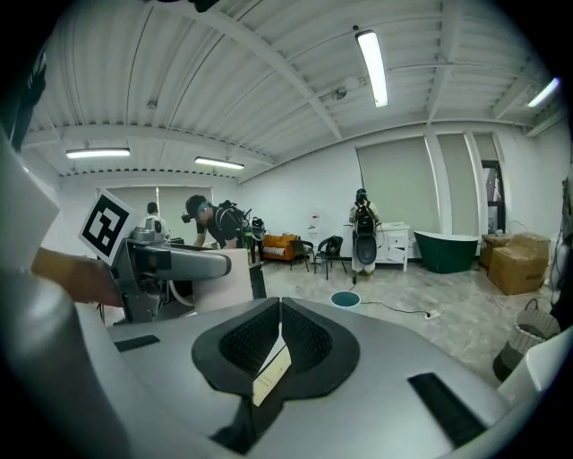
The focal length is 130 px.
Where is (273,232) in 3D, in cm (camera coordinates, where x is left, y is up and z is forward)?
(34.7, -10.4, 415.9)

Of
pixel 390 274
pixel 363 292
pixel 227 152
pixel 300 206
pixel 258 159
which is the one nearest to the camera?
pixel 363 292

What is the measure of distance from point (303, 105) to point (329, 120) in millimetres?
537

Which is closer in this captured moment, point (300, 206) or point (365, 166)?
point (365, 166)

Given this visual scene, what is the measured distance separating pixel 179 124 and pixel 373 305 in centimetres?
386.7

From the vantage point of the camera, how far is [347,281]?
2.05 metres

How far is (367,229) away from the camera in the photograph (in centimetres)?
192.6

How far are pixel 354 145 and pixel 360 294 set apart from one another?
9.943 feet

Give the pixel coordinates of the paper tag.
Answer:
(270,375)

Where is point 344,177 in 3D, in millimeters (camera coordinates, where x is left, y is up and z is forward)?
(-1374, 1185, 2855)

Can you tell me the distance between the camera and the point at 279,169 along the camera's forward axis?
3772 millimetres

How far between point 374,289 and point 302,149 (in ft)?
10.97

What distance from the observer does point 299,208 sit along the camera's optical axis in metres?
3.57

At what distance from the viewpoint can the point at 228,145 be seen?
8.134 feet

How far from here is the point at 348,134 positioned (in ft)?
7.84

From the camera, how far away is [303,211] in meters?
3.50

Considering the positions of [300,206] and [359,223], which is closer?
[359,223]

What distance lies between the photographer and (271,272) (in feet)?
9.49
